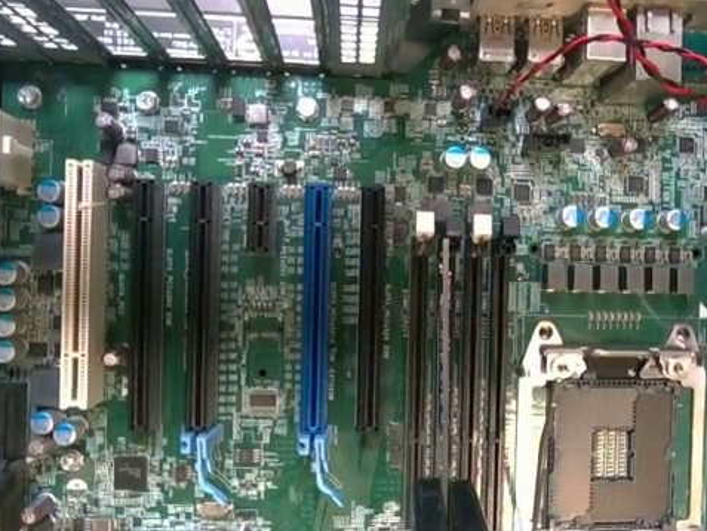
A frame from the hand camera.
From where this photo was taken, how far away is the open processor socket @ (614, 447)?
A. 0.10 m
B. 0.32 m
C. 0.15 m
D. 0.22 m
D

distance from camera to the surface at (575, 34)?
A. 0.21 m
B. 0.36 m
A

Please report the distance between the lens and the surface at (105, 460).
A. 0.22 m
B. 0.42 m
A

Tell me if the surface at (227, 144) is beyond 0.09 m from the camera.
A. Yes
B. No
A

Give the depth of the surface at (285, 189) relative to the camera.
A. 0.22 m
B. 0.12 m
A

